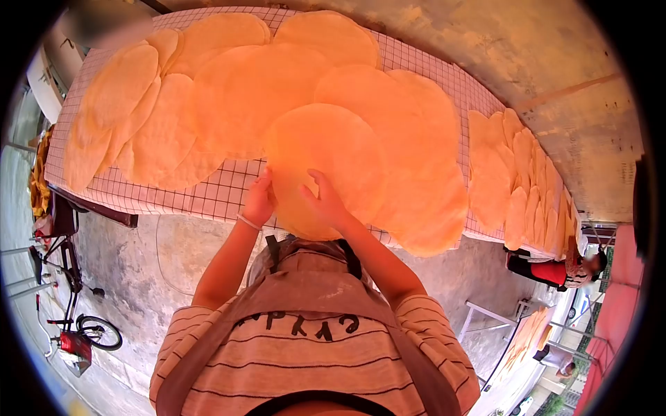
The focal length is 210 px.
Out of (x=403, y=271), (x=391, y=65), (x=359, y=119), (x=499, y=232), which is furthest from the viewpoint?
(x=499, y=232)

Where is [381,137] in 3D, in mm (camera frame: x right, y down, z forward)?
(167, -211, 589)

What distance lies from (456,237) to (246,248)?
70.0 cm

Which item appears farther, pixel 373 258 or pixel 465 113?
pixel 465 113

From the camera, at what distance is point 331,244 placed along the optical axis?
1.887 ft

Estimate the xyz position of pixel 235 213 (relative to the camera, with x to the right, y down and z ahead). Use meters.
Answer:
(-0.236, 0.010, 0.528)

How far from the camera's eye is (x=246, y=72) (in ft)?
1.656

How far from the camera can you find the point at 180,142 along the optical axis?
1.583 feet

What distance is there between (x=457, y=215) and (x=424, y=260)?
0.970 m

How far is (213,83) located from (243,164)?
0.909ft

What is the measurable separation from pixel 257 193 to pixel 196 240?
41.42 inches

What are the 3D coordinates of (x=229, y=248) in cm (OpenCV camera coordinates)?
(-18.0, 7.4, 37.3)

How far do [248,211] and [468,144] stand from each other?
831mm

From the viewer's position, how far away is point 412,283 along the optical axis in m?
0.381

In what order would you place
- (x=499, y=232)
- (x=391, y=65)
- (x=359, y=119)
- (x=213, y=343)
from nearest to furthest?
(x=213, y=343), (x=359, y=119), (x=391, y=65), (x=499, y=232)

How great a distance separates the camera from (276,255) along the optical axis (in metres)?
0.495

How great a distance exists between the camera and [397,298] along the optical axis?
1.304 feet

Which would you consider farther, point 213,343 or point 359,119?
point 359,119

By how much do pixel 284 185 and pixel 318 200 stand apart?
0.174 meters

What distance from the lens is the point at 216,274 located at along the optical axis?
34.4 centimetres

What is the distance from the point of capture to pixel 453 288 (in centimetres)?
169.9

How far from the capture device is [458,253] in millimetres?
1625
